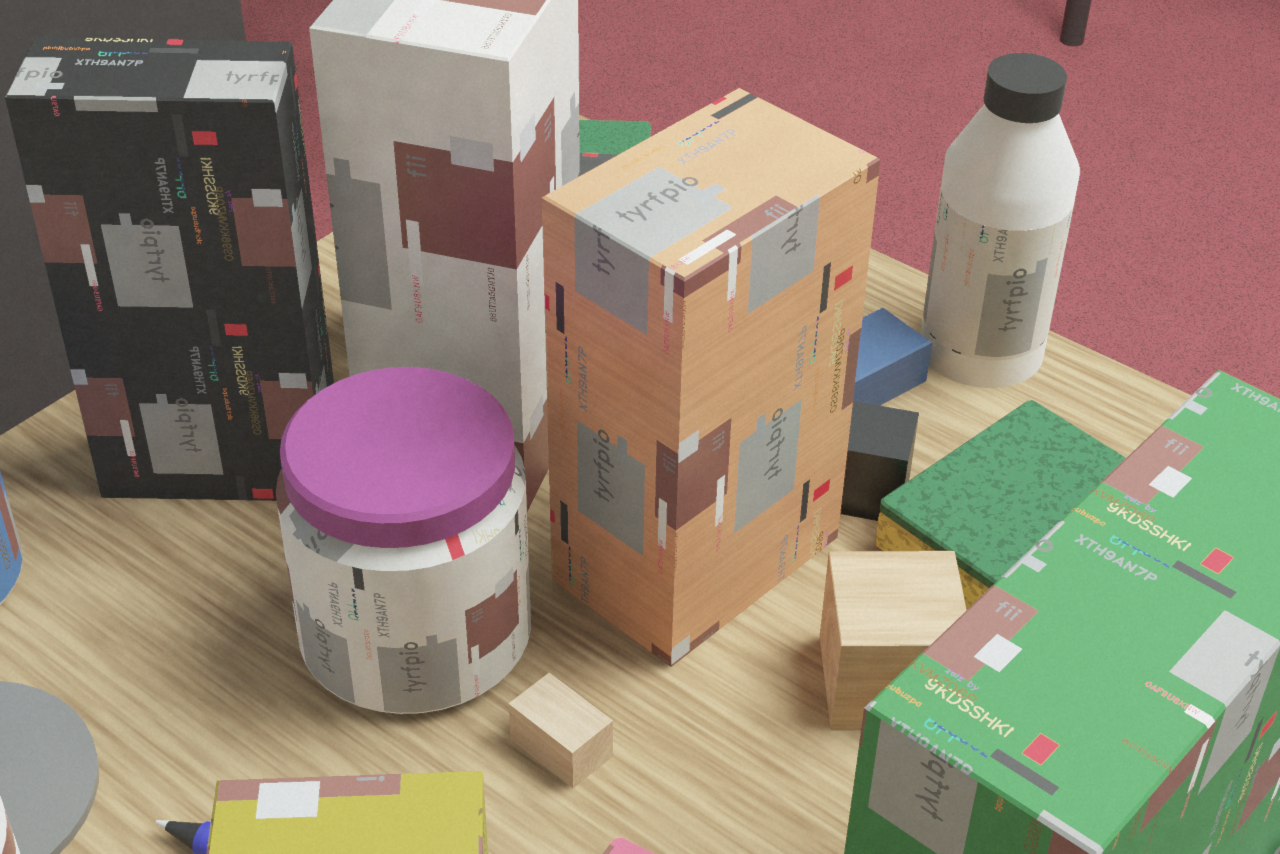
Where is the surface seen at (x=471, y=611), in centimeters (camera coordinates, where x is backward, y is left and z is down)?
(-62.9, 5.6, 6.1)

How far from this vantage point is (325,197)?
1.961m

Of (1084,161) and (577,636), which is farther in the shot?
(1084,161)

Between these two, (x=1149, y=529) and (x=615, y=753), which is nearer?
(x=1149, y=529)

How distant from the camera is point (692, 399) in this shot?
598 mm

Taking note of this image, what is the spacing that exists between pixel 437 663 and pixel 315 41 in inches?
8.23

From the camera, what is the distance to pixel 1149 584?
0.437m

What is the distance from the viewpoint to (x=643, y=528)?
2.115ft

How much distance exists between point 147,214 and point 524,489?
0.160 m

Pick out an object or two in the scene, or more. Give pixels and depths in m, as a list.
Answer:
- box (176, 254): 0.660 m

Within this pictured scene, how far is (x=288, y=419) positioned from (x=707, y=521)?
171 millimetres

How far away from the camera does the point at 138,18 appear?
1.056 meters

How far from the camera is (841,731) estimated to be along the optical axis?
656 mm

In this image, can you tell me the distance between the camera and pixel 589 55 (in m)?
2.181

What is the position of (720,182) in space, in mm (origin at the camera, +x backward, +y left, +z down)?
(-600, -25, -77)

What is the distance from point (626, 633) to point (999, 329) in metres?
0.209

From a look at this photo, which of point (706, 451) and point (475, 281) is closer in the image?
point (706, 451)

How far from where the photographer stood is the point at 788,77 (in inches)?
84.65
